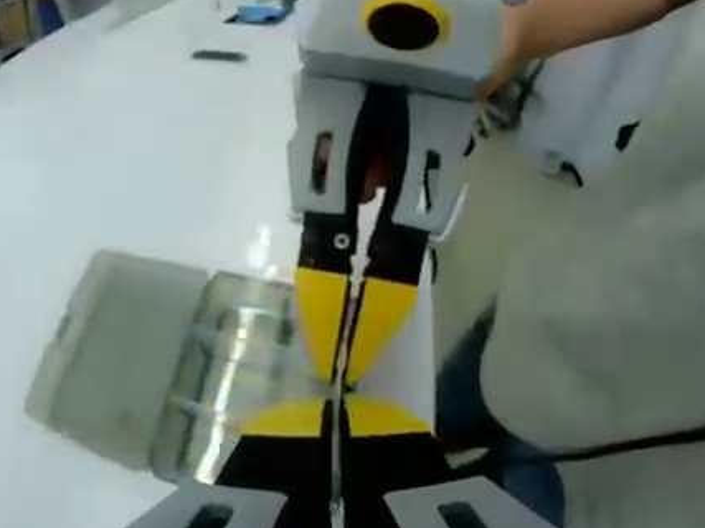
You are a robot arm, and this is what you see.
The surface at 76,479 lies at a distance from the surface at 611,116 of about 2846 millimetres.
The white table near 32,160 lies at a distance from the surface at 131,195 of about 219 millimetres.
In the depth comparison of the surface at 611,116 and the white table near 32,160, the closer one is the white table near 32,160.
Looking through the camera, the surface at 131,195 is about 337 millimetres away.
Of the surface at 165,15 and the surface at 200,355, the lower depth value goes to the surface at 200,355.
